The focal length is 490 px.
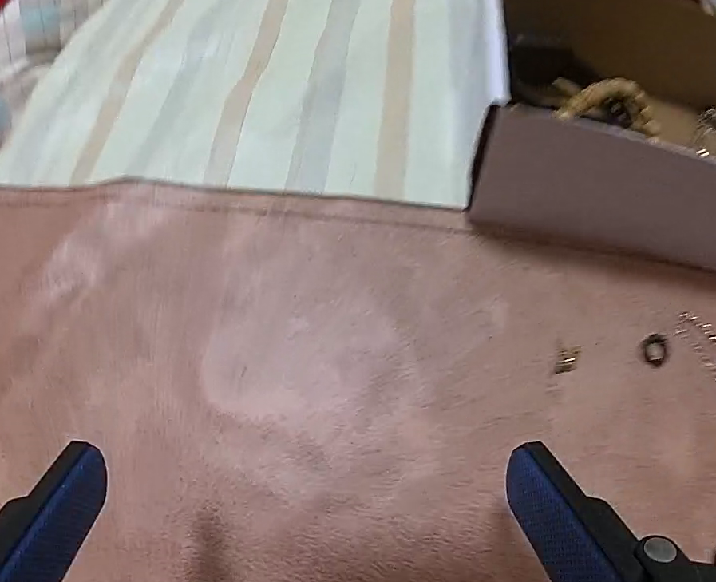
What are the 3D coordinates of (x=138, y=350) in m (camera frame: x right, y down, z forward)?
(-0.089, 0.024, 0.183)

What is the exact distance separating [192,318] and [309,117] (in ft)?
0.373

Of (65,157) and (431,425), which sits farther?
(65,157)

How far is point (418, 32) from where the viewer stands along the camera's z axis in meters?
0.257

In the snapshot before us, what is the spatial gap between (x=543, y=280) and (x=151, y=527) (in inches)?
7.18

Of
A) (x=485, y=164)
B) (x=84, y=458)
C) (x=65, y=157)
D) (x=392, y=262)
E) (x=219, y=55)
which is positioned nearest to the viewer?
(x=84, y=458)

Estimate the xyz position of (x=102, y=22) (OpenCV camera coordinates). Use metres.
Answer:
(-0.179, -0.198, 0.281)

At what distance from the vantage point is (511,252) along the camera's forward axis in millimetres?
198

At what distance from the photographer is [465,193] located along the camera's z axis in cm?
21.1

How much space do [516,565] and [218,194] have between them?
197 millimetres

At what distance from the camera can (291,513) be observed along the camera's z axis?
15.9cm

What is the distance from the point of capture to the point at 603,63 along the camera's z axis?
22.9cm

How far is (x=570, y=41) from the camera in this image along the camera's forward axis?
22.3 cm

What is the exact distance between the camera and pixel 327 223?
0.205 m

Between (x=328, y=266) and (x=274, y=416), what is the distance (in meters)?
0.064

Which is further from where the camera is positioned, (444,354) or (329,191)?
(329,191)

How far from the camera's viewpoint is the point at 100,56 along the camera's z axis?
0.263 meters

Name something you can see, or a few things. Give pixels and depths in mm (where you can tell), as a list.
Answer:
- white cardboard box (644, 196): 161 mm
- small black ring (654, 350)
- striped cloth (269, 73): 245 mm
- tiny stud (566, 362): 179 mm
- pink cloth (301, 400): 176 mm
